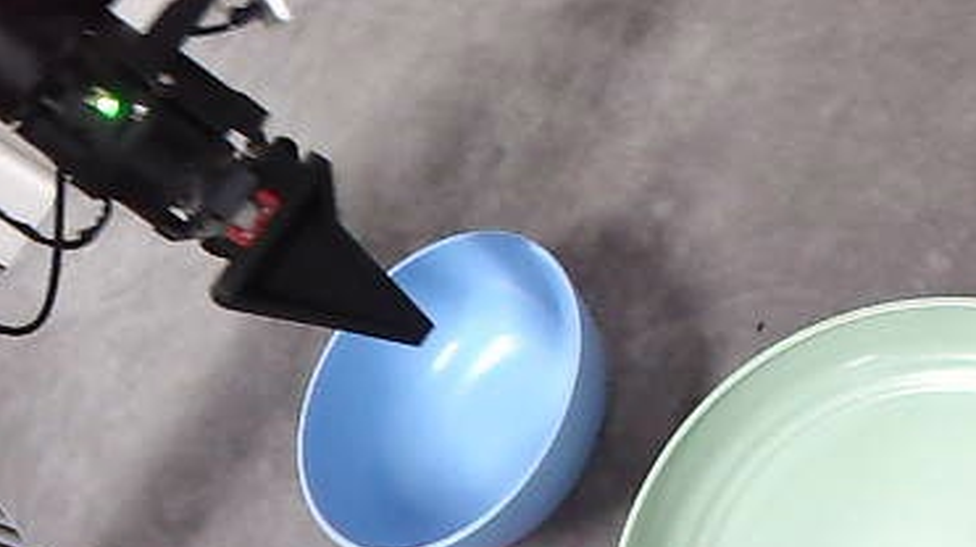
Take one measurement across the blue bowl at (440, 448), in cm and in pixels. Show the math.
True span ≈ 12.9 cm
Edges: (329, 534), (573, 290)
Apparent span = √((573 − 329)² + (534 − 290)²) = 345 px
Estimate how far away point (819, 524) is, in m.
0.391
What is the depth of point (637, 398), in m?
0.463
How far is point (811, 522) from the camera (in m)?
0.393
